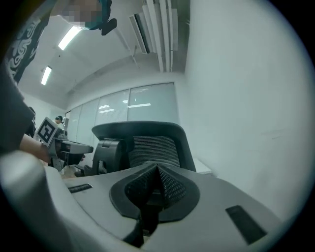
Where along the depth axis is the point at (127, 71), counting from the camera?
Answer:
The depth is 1.83 metres.
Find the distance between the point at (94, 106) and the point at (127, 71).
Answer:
My estimate is 1.44 metres.
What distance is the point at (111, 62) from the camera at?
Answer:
I'd say 1.63 metres.
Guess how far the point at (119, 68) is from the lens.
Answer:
Its depth is about 1.94 metres.
